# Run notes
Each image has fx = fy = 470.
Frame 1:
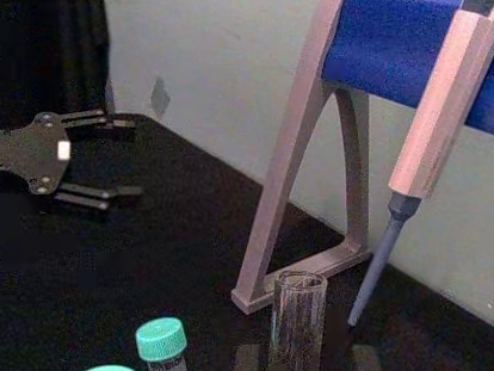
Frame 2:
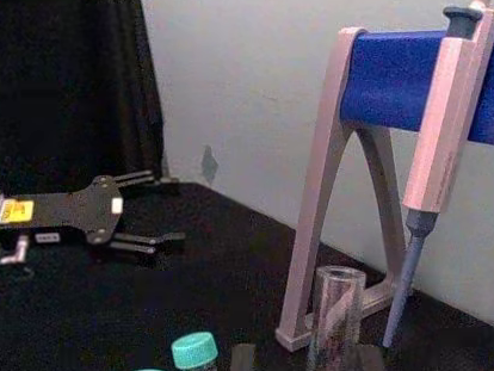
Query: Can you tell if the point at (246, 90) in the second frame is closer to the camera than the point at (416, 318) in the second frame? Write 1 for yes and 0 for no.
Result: 0
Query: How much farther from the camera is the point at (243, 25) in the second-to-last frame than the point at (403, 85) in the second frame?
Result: 11 inches
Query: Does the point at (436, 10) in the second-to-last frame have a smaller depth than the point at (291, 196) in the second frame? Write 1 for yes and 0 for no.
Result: 1
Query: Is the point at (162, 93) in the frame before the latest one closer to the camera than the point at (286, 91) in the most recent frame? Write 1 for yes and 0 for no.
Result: 0
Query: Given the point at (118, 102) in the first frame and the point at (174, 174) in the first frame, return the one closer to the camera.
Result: the point at (174, 174) in the first frame
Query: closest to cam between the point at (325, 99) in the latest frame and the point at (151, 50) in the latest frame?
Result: the point at (325, 99) in the latest frame
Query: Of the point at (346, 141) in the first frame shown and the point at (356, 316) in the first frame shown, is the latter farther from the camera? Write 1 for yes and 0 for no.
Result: 0
